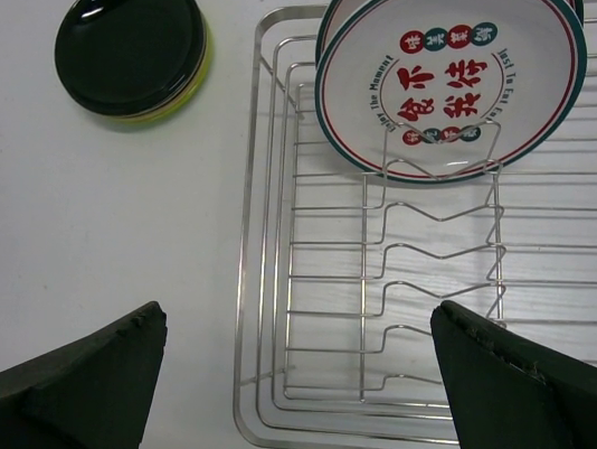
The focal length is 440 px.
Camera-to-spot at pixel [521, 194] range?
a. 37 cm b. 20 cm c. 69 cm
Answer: a
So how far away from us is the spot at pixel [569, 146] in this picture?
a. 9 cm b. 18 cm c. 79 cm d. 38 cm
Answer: d
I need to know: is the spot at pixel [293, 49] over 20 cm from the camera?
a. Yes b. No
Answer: a
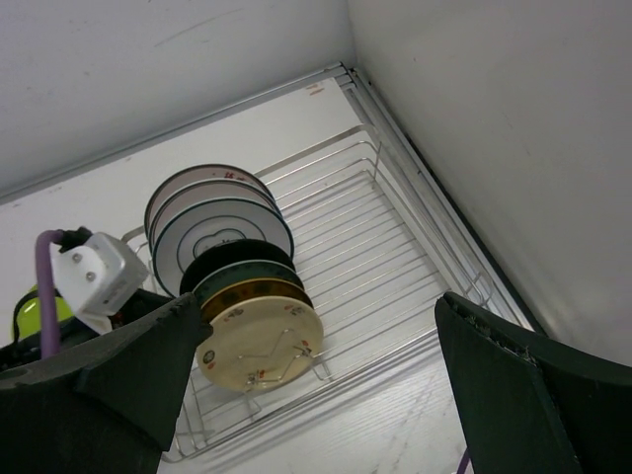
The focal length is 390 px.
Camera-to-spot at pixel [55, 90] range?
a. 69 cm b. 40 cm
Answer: a
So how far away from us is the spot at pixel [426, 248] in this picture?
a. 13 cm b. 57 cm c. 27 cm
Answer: b
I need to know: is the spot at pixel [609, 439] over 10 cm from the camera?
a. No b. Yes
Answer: a
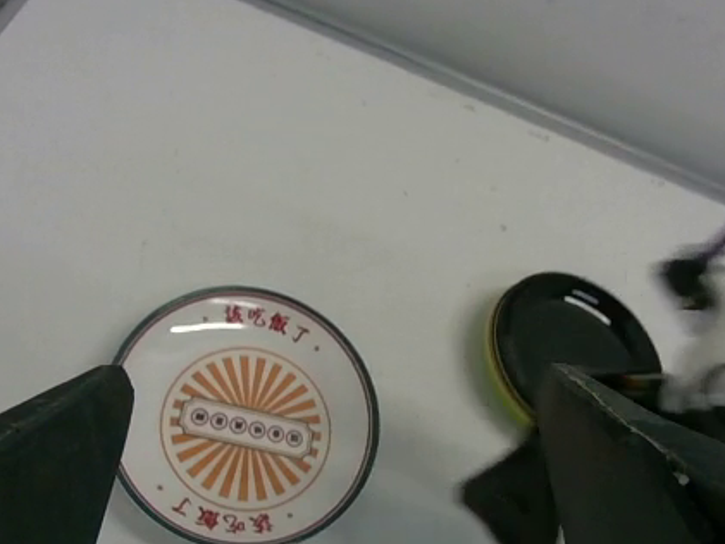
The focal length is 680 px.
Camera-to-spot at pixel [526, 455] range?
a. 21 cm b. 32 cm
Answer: b
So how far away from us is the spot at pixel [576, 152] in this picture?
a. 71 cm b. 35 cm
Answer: a
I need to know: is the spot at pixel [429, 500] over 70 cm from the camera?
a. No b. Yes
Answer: a
